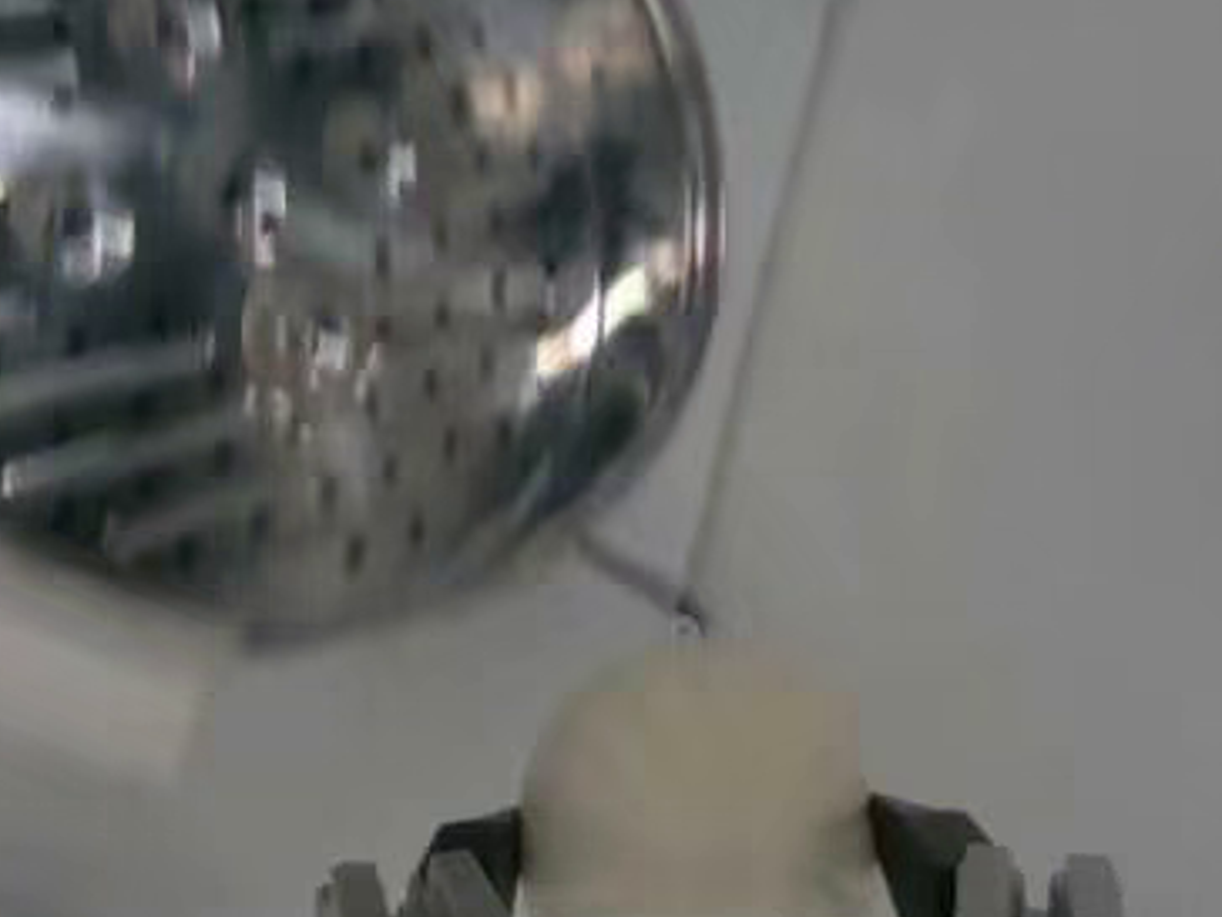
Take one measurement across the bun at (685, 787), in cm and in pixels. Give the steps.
True span ≈ 7.1 cm
Edge pixels: (522, 791), (864, 783)
Apparent span = √((864 - 522)² + (791 - 783)²) = 342 px
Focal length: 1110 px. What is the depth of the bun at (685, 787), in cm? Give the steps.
Distance from the camera = focal length × true span / apparent span = 1110 × 7.1 / 342 = 23.0 cm
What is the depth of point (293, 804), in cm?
49.0
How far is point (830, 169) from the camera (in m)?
0.678
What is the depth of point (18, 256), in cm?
32.3
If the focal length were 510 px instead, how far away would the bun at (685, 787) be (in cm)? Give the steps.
Distance from the camera = focal length × true span / apparent span = 510 × 7.1 / 342 = 10.6 cm
